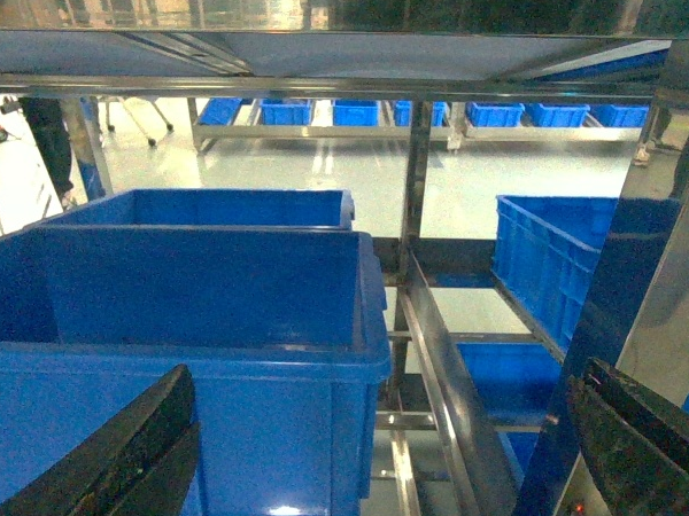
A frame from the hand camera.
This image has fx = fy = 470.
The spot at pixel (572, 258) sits 626 mm from the camera.
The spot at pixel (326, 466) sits 350 mm from the camera.
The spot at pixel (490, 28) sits 135 mm from the camera.
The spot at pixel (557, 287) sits 675 mm from the camera.
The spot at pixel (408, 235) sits 988 mm from the camera.
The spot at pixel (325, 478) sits 357 mm from the camera.
